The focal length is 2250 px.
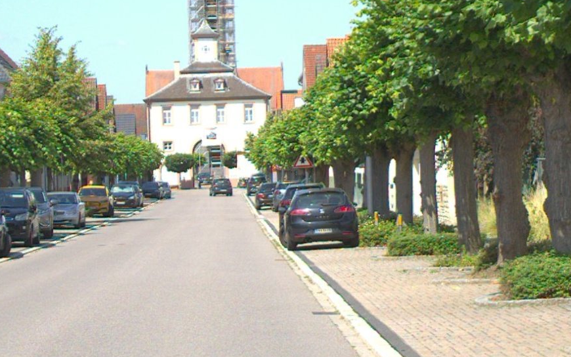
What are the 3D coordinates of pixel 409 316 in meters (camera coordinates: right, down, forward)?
(1.38, 1.52, 24.85)

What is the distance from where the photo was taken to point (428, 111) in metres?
36.2

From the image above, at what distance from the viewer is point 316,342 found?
21.8m

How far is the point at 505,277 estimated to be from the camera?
3123cm

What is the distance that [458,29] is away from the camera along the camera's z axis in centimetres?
2490

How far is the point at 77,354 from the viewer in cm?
1992

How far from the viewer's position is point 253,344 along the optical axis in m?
21.3

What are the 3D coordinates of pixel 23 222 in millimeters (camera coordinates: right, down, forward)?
(-6256, 1051, 53477)

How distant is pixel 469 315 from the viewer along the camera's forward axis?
961 inches

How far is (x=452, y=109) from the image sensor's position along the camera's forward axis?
36.4 metres

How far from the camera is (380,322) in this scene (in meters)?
24.2

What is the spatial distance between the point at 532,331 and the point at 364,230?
31502mm

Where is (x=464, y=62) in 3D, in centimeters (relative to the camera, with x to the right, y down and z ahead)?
(239, -153, 3020)

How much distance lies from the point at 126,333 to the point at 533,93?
10.1 meters
